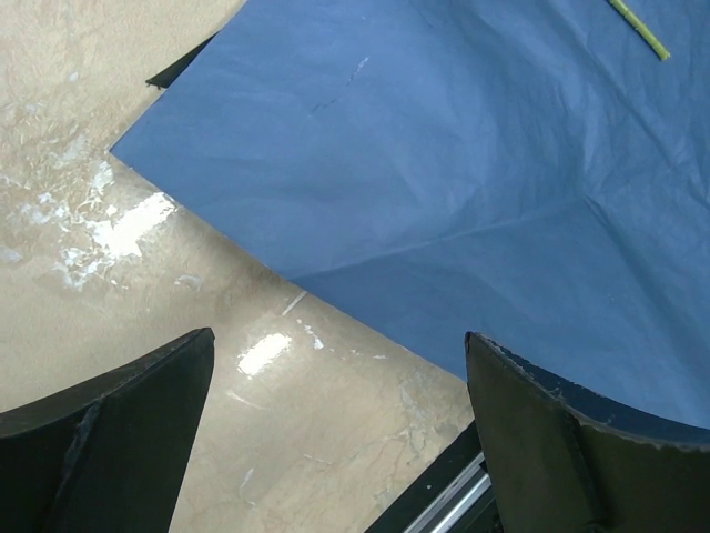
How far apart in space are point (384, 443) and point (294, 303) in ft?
0.393

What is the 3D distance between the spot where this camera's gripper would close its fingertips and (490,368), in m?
0.052

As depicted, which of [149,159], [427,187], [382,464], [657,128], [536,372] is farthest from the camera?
[657,128]

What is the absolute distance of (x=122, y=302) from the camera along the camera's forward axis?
0.243 metres

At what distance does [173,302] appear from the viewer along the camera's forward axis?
0.251 meters

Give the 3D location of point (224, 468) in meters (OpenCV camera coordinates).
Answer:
(-0.086, 0.124, 0.270)

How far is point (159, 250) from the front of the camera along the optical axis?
0.807 feet

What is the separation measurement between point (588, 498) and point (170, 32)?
0.274 m

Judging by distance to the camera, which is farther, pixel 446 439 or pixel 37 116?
pixel 446 439

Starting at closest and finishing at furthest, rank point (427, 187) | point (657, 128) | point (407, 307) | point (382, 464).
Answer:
1. point (407, 307)
2. point (427, 187)
3. point (382, 464)
4. point (657, 128)

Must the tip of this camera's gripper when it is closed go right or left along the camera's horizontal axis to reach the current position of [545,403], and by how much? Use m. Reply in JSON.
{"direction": "right", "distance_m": 0.045}

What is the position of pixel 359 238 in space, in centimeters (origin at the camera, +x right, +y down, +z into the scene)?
(-0.1, -1.8, 25.0)

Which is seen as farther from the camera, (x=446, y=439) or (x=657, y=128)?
(x=657, y=128)

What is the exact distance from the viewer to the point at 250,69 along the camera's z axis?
9.27 inches

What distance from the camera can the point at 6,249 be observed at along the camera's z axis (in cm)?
22.4

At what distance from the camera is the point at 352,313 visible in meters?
0.236

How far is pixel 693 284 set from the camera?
36.2 centimetres

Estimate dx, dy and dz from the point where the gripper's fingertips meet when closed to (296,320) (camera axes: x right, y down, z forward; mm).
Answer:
(-33, 7, 126)

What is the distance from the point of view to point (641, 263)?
334 millimetres

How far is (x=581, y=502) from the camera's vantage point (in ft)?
0.235

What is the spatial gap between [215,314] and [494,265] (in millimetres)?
176

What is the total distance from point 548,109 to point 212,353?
0.927 ft

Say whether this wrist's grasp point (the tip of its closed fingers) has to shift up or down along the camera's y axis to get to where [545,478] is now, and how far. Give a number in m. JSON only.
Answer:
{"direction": "down", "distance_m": 0.017}

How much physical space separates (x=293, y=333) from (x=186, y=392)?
15.1 centimetres

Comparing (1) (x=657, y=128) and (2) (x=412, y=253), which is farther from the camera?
(1) (x=657, y=128)

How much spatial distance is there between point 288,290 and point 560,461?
20.9cm

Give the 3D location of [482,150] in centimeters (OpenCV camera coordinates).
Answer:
(7.9, -7.9, 28.5)
